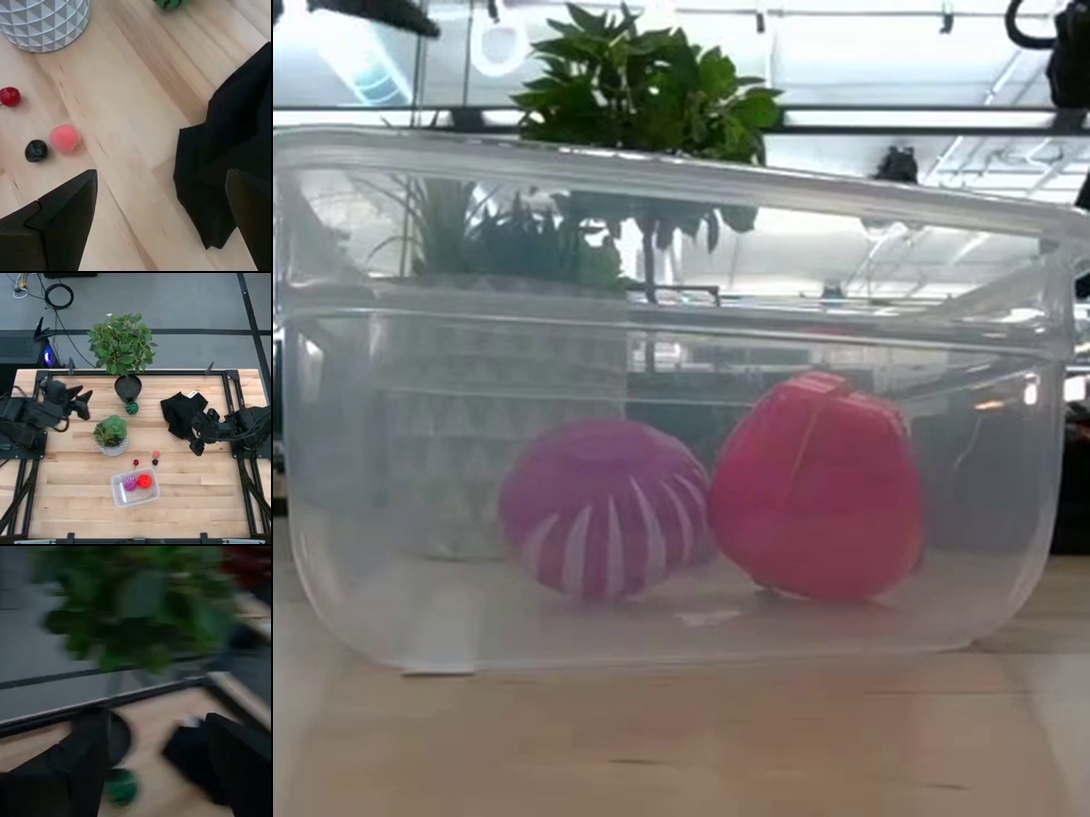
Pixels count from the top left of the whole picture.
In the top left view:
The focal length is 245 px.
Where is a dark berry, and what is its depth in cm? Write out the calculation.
Position in the image: (36, 151)
Opposite edges: (25, 151), (48, 151)
Span in the image = 48 - 25 = 23 px
Actual span ~ 2.3 cm
Depth = focal length * actual span / span in the image = 245 * 2.3 / 23 = 24.5 cm
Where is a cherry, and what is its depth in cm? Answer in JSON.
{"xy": [9, 96], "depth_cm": 28.4}
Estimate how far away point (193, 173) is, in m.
0.227
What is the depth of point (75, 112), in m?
0.291
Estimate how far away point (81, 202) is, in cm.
8.3
